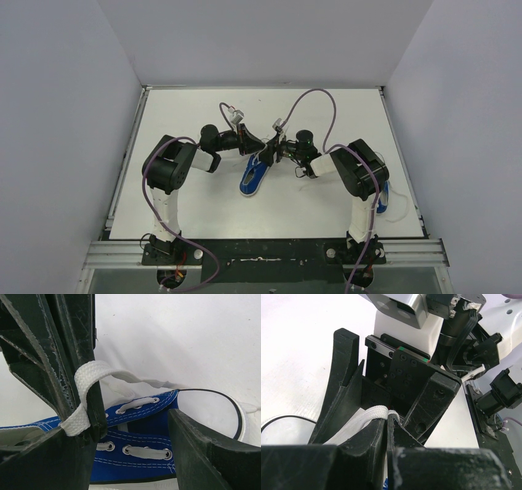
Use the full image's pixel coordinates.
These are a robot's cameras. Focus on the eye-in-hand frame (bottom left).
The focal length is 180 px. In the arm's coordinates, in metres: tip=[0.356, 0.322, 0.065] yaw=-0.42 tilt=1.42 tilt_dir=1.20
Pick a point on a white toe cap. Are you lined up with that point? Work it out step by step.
White toe cap: pixel (243, 416)
Where the gripper would land if it went straight down: (133, 412)
Gap right in the image ≈ 0.098 m
Gap up in the image ≈ 0.008 m (measured parallel to the ground, though from here the point appears below the landing spot)
Image right, in the arm's axes = (cos(yaw), sin(yaw)) = (cos(-0.42), sin(-0.42)) = (0.913, -0.408)
Image up, in the arm's axes = (-sin(yaw), cos(yaw)) = (0.408, 0.913)
Move = gap right × image right + gap up × image up = 0.098 × (0.913, -0.408) + 0.008 × (0.408, 0.913) = (0.093, -0.033) m
New position = tip + move = (0.356, 0.322) + (0.093, -0.033) = (0.449, 0.289) m
Length of the move = √(0.093² + (-0.033)²) = 0.099 m
Lined up (within 0.02 m)? 0.099 ≥ 0.02, so no
